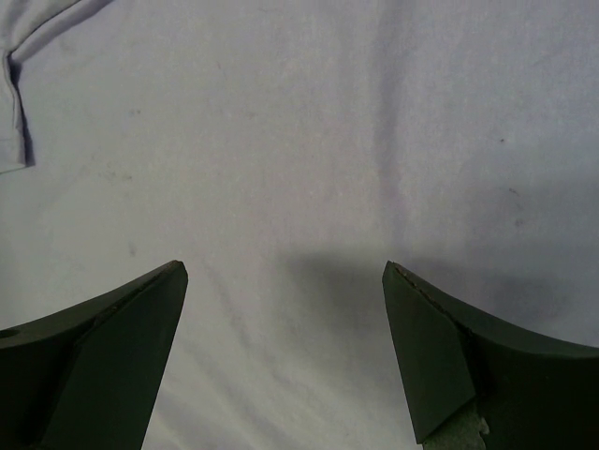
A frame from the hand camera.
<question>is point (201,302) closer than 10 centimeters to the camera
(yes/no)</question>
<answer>no</answer>
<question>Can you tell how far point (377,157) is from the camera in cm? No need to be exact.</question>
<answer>around 18 centimeters</answer>
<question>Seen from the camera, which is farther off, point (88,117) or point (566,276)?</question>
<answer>point (88,117)</answer>
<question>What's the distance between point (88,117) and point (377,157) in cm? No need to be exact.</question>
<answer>around 22 centimeters</answer>
